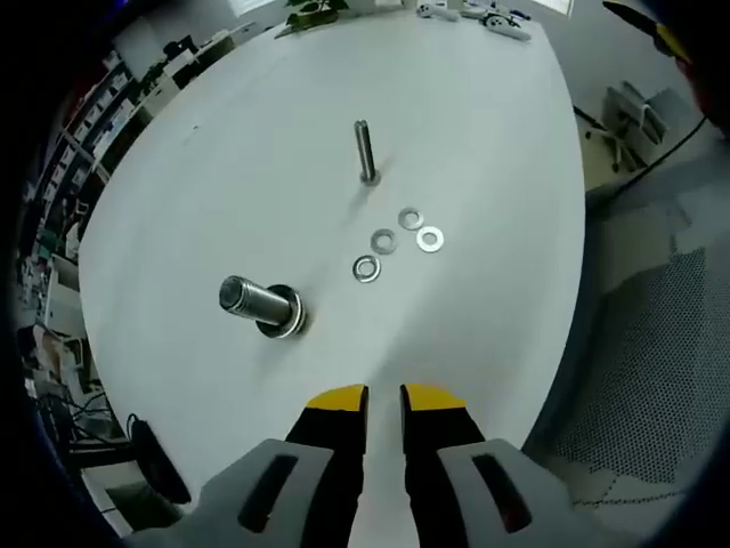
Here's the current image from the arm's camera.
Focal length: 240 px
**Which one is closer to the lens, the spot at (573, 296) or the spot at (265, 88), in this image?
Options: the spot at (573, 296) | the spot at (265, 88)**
the spot at (573, 296)

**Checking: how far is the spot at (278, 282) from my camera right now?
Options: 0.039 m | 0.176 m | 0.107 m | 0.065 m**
0.176 m

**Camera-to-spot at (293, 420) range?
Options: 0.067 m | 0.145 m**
0.145 m

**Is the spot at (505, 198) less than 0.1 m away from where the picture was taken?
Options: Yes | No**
No

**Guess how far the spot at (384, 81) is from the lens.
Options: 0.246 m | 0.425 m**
0.246 m

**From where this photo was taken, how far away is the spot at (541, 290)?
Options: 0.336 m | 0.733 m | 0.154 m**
0.154 m

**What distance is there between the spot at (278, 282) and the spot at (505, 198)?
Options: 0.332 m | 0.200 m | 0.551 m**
0.200 m

